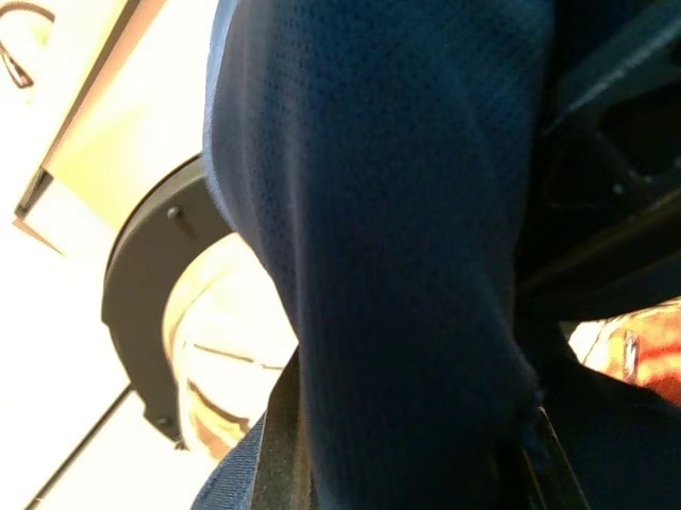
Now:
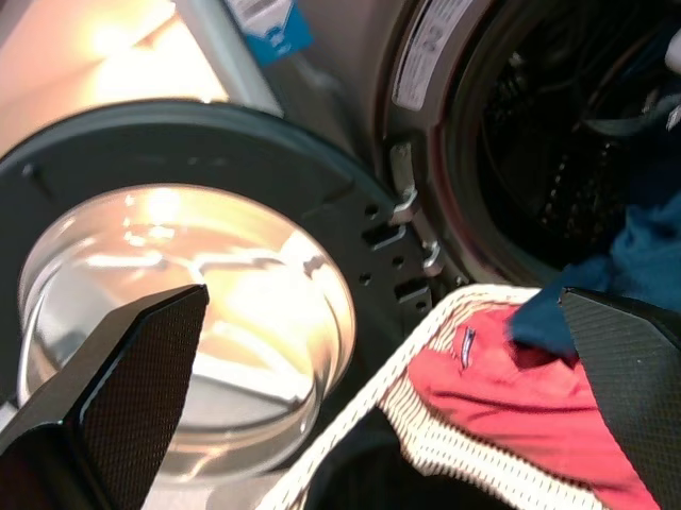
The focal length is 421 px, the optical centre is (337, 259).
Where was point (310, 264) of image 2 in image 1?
hidden
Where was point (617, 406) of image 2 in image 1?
on the gripper
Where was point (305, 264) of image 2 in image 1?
hidden
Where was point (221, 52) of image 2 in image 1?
hidden
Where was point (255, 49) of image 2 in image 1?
hidden
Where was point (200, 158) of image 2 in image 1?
hidden
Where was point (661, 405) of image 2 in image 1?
on the gripper
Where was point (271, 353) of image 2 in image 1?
hidden
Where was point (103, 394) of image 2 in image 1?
on the gripper
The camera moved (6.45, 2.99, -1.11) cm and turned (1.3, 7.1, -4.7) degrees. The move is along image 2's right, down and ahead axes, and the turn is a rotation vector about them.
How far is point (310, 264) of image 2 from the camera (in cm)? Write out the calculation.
In image 1: hidden, so can't triangulate
Depth by eye ≈ 34.0 cm
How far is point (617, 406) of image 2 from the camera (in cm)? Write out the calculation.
In image 1: it moves with the camera, so can't triangulate
Depth by eye ≈ 8.6 cm
